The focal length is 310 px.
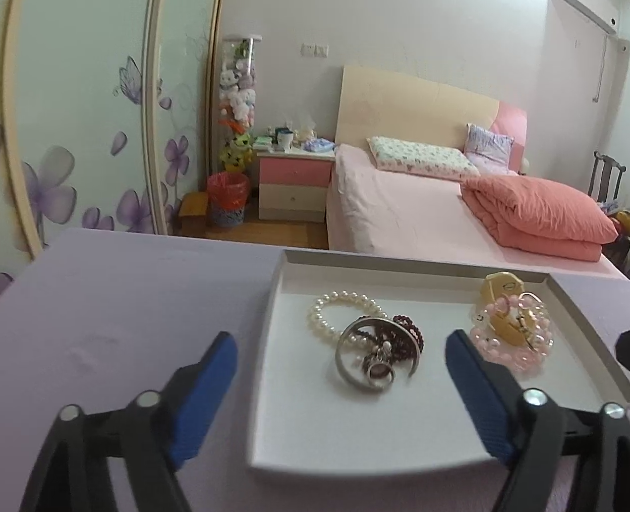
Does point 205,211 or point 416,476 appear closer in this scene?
point 416,476

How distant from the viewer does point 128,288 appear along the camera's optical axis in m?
0.278

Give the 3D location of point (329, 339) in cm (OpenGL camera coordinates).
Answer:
(1.1, -6.9, -25.0)

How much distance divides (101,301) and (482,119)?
2.403 meters

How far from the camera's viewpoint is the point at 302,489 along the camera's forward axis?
0.476 ft

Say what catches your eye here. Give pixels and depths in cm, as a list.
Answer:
- white tray (569,364): 22.2 cm

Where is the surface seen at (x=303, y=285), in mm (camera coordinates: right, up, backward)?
(-11, -28, -300)

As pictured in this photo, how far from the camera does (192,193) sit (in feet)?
5.730

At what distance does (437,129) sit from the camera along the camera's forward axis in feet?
6.340

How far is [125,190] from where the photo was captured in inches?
42.71

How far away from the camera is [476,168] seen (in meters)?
1.774

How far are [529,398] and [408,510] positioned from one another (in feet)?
0.435

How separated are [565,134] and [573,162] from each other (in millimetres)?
316

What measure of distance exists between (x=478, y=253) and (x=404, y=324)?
929 mm

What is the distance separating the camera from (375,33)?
1650 mm

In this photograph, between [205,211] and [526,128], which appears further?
[526,128]

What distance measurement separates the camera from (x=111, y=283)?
0.279 m

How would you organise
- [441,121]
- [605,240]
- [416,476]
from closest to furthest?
[416,476]
[605,240]
[441,121]
